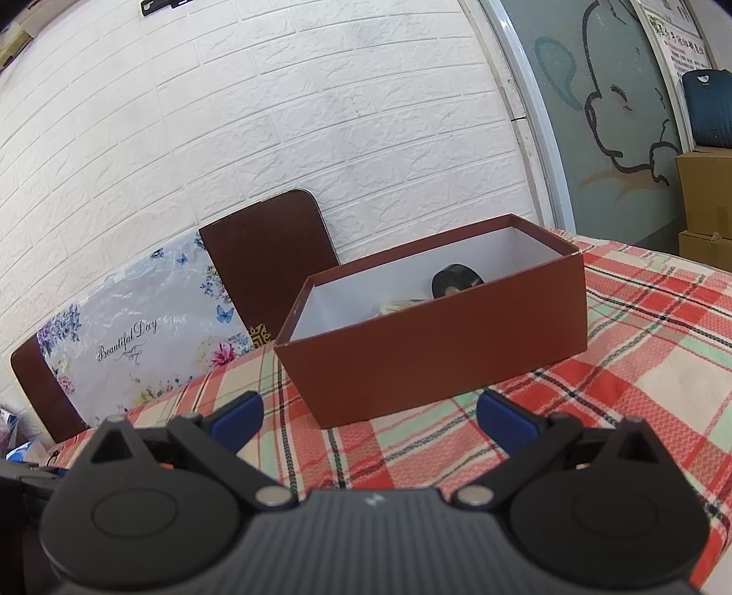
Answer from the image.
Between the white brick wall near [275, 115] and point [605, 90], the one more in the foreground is the white brick wall near [275, 115].
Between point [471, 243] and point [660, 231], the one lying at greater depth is point [660, 231].
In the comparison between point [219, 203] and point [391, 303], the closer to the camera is point [391, 303].
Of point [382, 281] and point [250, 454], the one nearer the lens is point [250, 454].
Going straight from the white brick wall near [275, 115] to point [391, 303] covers 41 centimeters.
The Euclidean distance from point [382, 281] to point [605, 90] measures 92 centimeters.
